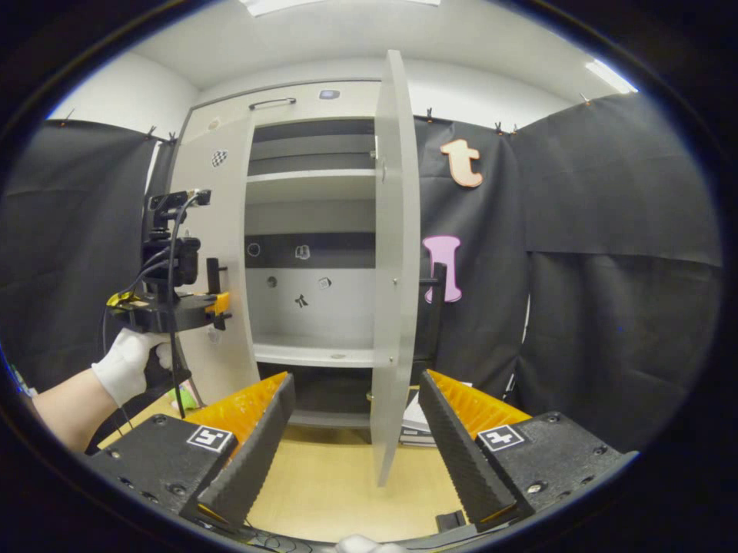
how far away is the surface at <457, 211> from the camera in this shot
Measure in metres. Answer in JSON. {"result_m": 1.015}
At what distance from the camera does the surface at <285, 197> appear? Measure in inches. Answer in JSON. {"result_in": 25.8}
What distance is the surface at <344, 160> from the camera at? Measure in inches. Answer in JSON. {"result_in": 28.5}
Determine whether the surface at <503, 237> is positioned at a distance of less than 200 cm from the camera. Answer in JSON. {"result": true}
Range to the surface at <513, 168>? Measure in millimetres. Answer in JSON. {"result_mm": 985}
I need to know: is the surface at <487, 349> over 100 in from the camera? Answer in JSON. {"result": false}
